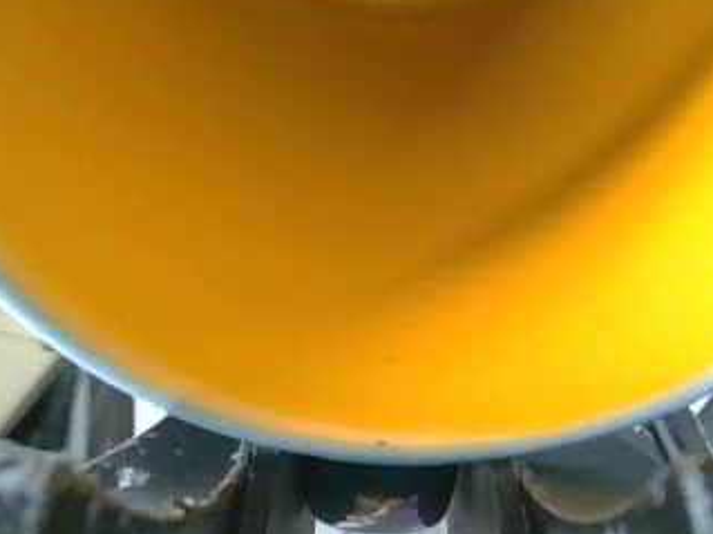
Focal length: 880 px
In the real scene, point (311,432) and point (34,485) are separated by 3.7 cm, point to point.
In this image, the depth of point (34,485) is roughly 4.0 cm.
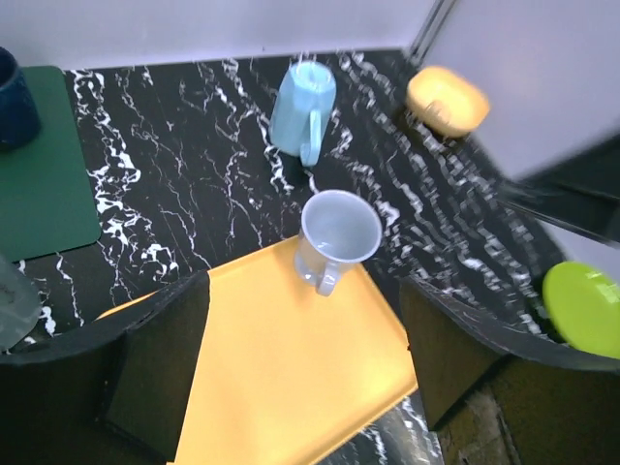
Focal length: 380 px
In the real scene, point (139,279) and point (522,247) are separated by 53.7 cm, point to point.
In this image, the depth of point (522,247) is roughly 57.5 cm.
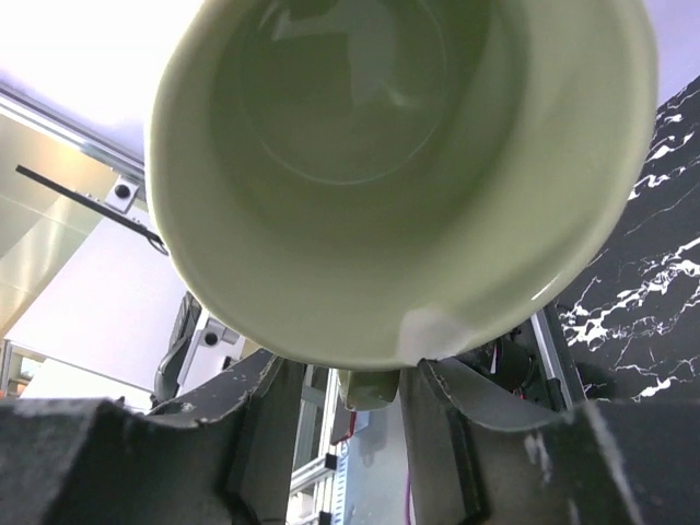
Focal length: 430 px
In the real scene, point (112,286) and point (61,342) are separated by 37.3 cm, point to point.
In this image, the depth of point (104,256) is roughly 237.8 cm.
